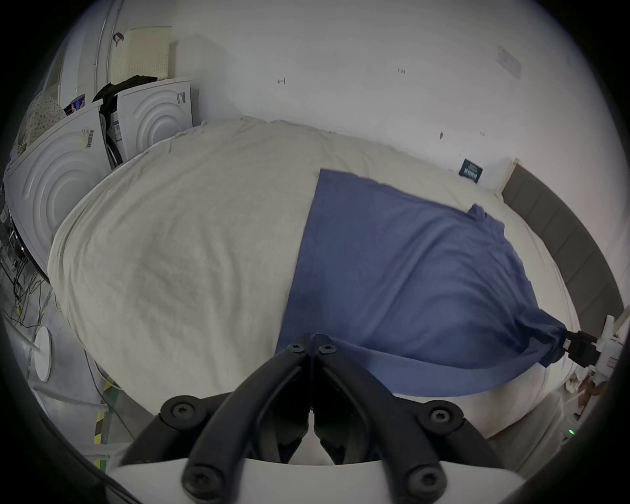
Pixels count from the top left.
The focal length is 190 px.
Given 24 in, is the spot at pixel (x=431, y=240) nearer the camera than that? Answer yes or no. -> Yes.
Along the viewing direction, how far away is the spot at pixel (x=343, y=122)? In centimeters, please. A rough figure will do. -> 90 cm.
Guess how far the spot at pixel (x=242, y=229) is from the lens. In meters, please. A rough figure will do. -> 0.26 m.
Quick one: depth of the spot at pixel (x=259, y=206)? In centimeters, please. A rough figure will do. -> 30 cm.
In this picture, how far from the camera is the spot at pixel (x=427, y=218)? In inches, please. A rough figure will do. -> 14 in.
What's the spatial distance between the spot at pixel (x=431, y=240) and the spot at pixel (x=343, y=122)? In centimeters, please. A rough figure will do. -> 93 cm.
